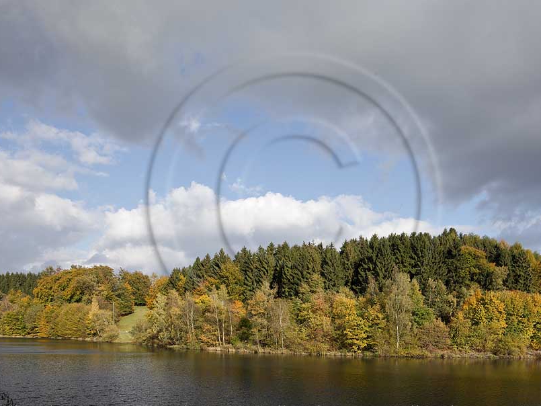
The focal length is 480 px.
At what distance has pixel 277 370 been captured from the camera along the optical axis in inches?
2994

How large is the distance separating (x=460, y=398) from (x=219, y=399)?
27.5 m

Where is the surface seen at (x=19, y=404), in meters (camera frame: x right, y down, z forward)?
(-26.30, 21.25, 51.63)

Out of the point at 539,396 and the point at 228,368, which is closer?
the point at 539,396

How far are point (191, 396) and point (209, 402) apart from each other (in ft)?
13.0

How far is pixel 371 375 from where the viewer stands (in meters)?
70.3

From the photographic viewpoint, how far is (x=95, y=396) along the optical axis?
56.0 metres

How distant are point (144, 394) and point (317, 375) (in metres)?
26.0

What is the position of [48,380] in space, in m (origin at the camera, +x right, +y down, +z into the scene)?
(-30.16, 24.32, 66.90)

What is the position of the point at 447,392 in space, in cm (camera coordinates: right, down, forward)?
(2152, 2307, 5716)

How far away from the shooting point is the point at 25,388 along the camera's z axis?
61457mm

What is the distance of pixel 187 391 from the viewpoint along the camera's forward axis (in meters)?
58.9

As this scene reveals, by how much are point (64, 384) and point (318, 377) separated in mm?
34095

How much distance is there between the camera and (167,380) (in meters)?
66.8

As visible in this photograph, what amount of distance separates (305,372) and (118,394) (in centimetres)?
2899

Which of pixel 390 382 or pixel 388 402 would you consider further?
pixel 390 382

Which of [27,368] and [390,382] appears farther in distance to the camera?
[27,368]

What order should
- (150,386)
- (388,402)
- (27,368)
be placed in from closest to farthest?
1. (388,402)
2. (150,386)
3. (27,368)

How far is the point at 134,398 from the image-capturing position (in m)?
54.8

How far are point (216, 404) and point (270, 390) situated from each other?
9768 mm

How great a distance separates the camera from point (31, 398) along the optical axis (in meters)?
55.0

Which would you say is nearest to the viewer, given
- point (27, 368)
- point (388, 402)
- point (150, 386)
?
point (388, 402)

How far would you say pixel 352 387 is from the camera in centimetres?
6065
